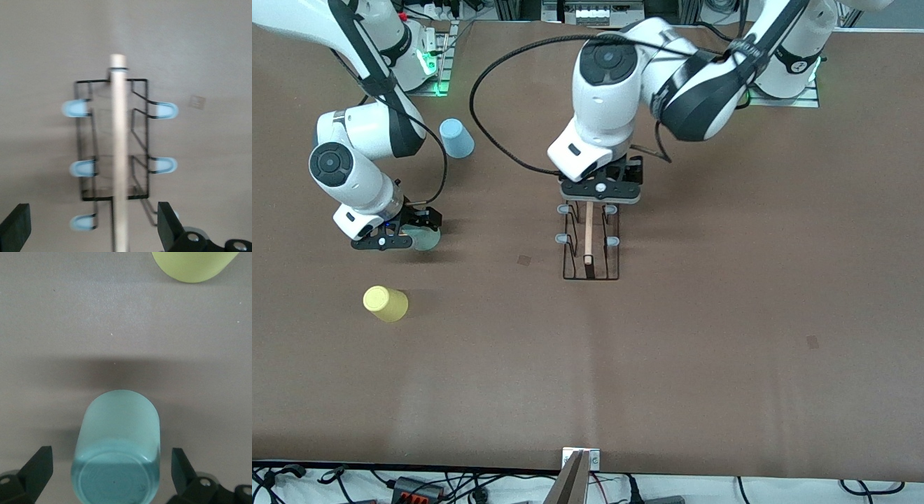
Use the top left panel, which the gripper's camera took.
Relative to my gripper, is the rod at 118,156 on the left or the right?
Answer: Right, that's it.
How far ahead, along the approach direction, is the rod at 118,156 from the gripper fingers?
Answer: 73 mm.
